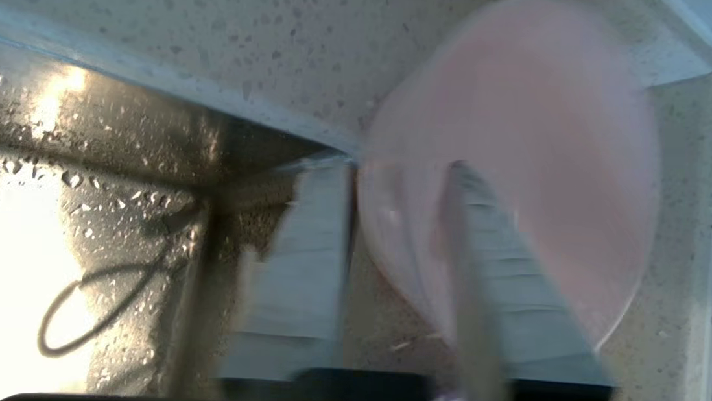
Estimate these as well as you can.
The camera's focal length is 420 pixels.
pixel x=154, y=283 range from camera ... 32 cm.
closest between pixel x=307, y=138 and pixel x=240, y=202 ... Pixel x=307, y=138.
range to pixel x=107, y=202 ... 31 cm.
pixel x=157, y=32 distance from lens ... 13 cm.
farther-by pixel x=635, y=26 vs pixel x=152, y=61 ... 8 cm.
